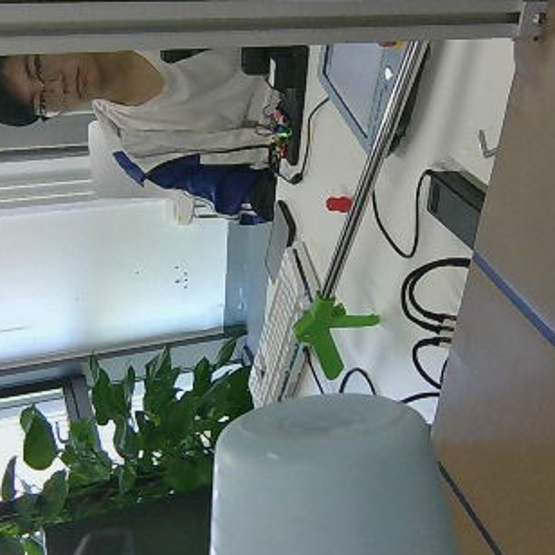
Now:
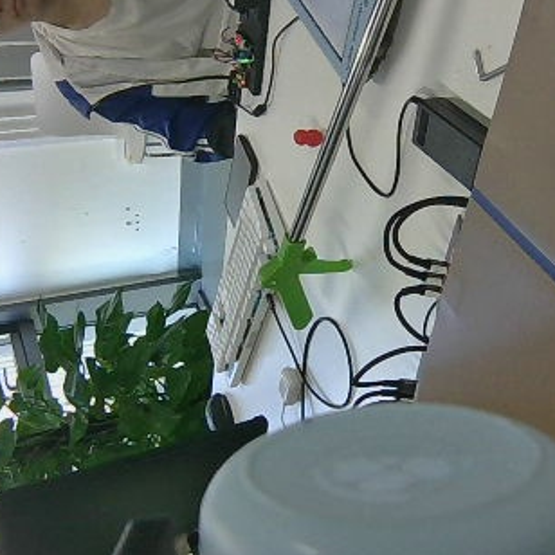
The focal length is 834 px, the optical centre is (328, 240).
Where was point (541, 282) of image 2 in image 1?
[530, 333]
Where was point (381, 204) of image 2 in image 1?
[402, 264]
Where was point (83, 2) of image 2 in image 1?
[139, 81]
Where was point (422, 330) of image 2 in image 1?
[436, 378]
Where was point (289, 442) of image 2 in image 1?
[273, 409]
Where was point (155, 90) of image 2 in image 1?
[203, 159]
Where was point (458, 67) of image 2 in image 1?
[466, 145]
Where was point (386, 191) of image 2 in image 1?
[407, 253]
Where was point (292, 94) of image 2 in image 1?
[325, 165]
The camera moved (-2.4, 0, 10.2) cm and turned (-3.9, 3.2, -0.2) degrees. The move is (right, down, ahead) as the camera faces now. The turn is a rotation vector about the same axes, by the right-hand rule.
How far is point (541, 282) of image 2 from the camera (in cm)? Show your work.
In image 1: (530, 333)
Lens distortion: small
Without the rotation = (530, 333) rotated by (3.9, -3.2, 0.2) degrees = (480, 276)
Shift in x = 480 - 541 = -61 px
Pixels from centre = 480 - 328 = 152 px
Depth = (focal length * move right - pixels from centre * move ahead) / shift = (834 * (-2.4) - 152 * 10.2) / (-61) = (-2001.6 - 1550.4) / (-61) = -3552 / (-61) = 58.2 cm
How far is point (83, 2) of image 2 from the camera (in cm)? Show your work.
In image 1: (139, 81)
Lens distortion: small
Without the rotation = (139, 81) rotated by (3.9, -3.2, 0.2) degrees = (87, 18)
Shift in y = 18 - 2 = 16 px
Pixels from centre = 18 - 240 = -222 px
Depth = (focal length * move down - pixels from centre * move ahead) / shift = (834 * 0 - (-222) * 10.2) / 16 = (0 - (-2264.4)) / 16 = 2264.4 / 16 = 141.5 cm
